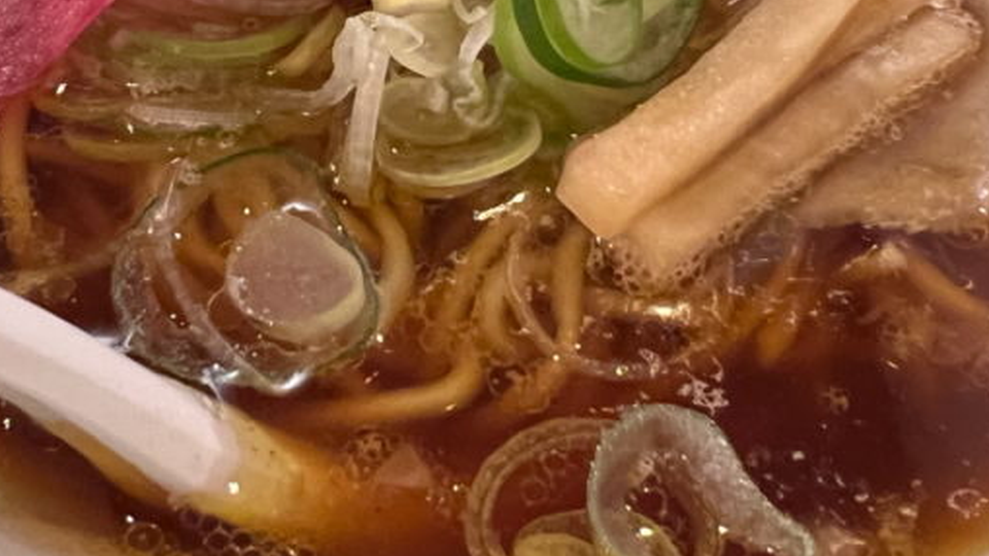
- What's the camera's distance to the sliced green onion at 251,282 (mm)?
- 172mm.
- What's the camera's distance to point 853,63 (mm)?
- 185mm.
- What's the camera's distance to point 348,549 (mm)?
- 165mm.
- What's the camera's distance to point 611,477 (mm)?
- 166mm.
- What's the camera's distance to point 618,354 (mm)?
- 176mm.
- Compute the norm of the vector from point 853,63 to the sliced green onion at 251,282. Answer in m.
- 0.064m.
